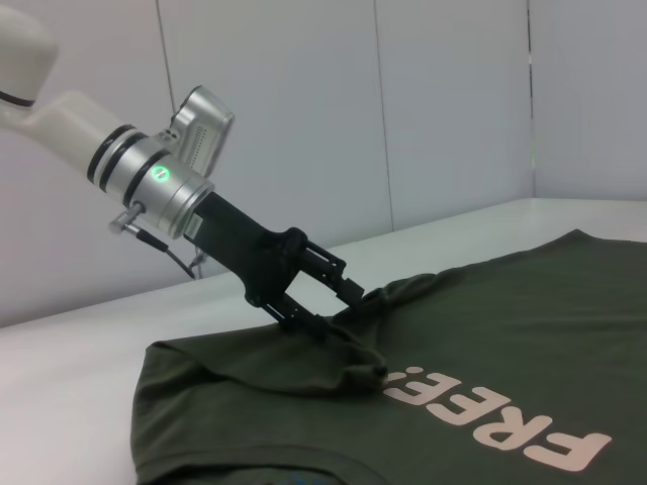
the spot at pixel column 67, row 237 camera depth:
82 centimetres
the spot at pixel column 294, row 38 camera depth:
99 centimetres
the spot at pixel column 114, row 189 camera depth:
50 centimetres
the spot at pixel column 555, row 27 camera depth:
120 centimetres
